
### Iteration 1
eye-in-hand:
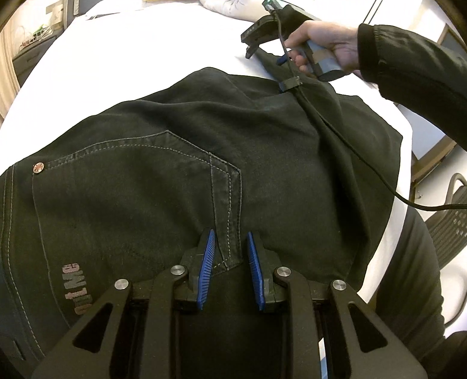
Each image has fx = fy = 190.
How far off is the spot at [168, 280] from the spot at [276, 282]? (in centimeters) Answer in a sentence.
The Euclidean distance from the spot at [276, 282] to the spot at [168, 280] measures 4.9cm.
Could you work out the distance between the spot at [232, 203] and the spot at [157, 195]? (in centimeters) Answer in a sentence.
As the crow flies, the spot at [232, 203] to the spot at [157, 195] is 5.6cm.
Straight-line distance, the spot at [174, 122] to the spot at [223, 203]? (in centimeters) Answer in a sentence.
From the spot at [174, 122] to the spot at [223, 203] it is 8.3cm.

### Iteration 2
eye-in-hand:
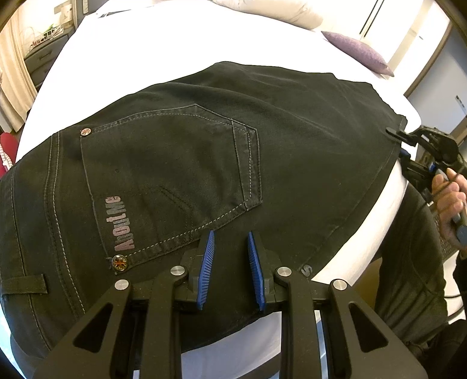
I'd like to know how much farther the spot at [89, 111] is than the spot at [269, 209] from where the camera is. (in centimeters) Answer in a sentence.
The depth of the spot at [89, 111] exceeds that of the spot at [269, 209] by 2.4cm.
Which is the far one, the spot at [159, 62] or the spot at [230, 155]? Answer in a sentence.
Comparing the spot at [230, 155] and the spot at [159, 62], the more distant object is the spot at [159, 62].

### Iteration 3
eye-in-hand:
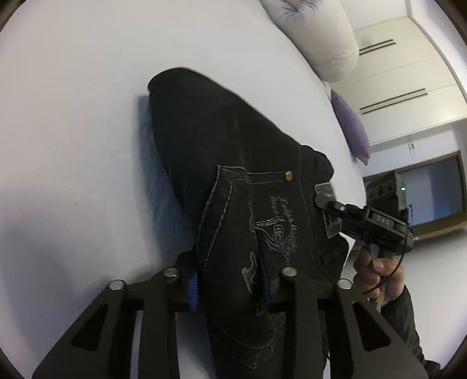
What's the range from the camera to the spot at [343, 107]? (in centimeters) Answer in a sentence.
The spot at [343, 107] has a depth from the camera of 82.8cm.
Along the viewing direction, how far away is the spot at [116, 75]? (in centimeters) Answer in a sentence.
By my estimate, the spot at [116, 75] is 11.5cm from the camera.
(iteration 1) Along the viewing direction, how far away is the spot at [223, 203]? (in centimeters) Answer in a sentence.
From where the picture was taken, the spot at [223, 203] is about 13.7cm away.
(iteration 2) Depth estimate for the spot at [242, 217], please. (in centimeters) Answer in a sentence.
The distance from the camera to the spot at [242, 217] is 14.8cm.
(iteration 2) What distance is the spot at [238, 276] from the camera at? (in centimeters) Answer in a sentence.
The range from the camera to the spot at [238, 276] is 11.9cm.
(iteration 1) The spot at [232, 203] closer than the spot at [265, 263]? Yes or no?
no
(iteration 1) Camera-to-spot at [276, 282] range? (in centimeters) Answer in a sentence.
The spot at [276, 282] lies at roughly 7.6cm from the camera.
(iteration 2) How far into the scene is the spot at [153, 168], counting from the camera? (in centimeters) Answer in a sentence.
The spot at [153, 168] lies at roughly 14.2cm from the camera.
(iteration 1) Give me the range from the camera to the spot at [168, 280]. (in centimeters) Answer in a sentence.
The photo places the spot at [168, 280] at a depth of 7.1cm.
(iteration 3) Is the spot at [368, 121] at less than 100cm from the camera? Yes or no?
no
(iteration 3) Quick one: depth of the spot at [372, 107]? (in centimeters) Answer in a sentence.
Looking through the camera, the spot at [372, 107] is about 179.3cm away.
